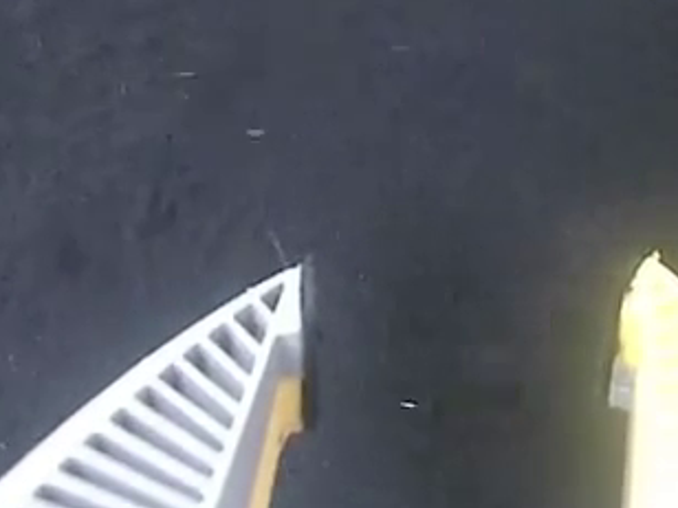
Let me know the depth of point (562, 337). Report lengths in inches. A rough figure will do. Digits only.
7
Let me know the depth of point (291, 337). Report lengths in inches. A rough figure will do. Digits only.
5
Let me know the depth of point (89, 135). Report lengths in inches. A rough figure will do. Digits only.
7
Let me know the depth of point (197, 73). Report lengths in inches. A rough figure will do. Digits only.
8
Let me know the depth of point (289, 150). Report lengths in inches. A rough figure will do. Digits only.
7
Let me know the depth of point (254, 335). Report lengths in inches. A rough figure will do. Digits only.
5
